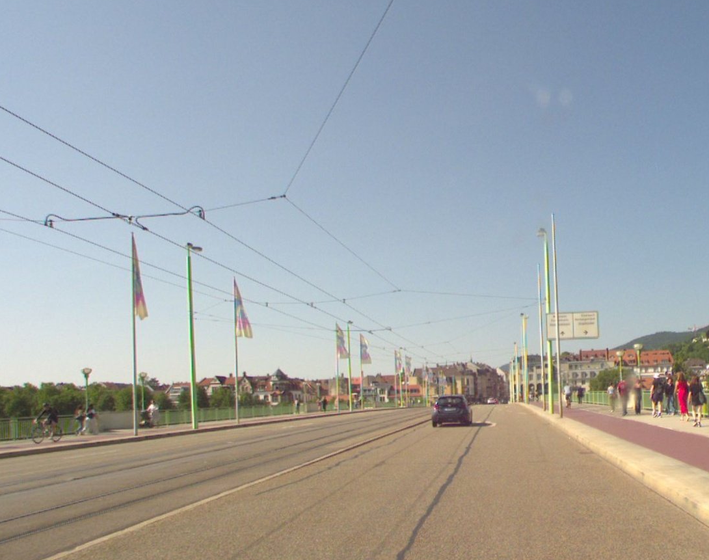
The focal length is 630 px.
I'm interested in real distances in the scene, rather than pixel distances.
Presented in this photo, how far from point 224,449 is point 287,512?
11446mm

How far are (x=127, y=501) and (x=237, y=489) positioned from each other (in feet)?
4.95

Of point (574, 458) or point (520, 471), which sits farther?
point (574, 458)

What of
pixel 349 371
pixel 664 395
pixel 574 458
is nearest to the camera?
pixel 574 458

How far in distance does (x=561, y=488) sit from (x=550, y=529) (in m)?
2.80

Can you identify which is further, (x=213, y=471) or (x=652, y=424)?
(x=652, y=424)

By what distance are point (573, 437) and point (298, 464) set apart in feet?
28.4

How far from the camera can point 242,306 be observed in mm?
46160

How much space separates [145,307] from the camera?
3467cm

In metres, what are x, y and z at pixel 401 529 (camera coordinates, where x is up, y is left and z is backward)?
(-2.73, -0.52, -6.82)

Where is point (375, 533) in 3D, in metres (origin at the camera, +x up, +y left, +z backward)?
(-2.66, -0.23, -6.58)

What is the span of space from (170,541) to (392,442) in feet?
40.3

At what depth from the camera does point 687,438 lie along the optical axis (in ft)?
42.7

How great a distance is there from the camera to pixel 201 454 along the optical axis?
1781cm

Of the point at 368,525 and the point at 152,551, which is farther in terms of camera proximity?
the point at 368,525

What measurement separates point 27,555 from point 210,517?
6.34ft

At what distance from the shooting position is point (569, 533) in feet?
19.5

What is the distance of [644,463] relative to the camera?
31.1ft

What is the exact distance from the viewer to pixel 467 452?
14.7 m

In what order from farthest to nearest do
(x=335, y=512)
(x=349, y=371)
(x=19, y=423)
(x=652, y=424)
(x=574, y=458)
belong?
(x=349, y=371) > (x=19, y=423) > (x=652, y=424) > (x=574, y=458) > (x=335, y=512)

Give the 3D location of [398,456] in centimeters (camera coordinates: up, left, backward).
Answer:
(-399, -104, -1429)

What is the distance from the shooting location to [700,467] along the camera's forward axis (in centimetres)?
856

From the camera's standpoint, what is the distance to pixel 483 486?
928 cm
